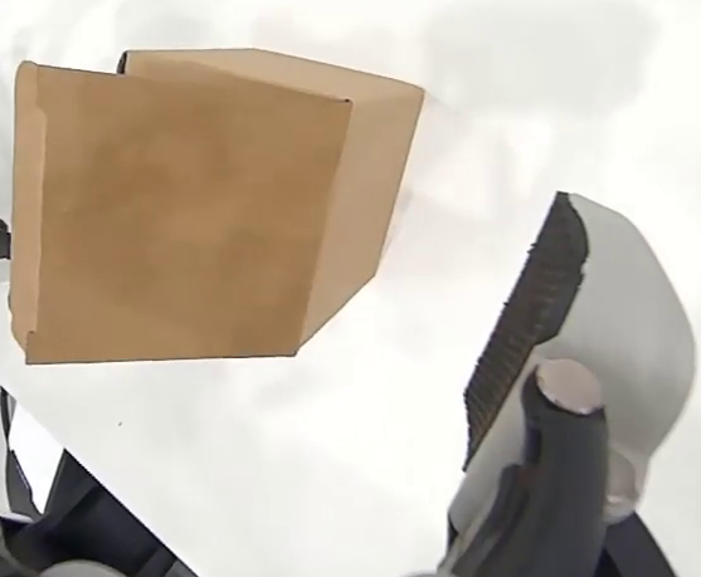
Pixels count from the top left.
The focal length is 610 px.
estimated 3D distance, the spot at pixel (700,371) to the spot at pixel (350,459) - 15.3 centimetres
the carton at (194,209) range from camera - 15.7 centimetres
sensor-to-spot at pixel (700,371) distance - 22.8 centimetres
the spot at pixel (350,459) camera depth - 29.8 centimetres
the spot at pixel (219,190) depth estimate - 15.7 centimetres
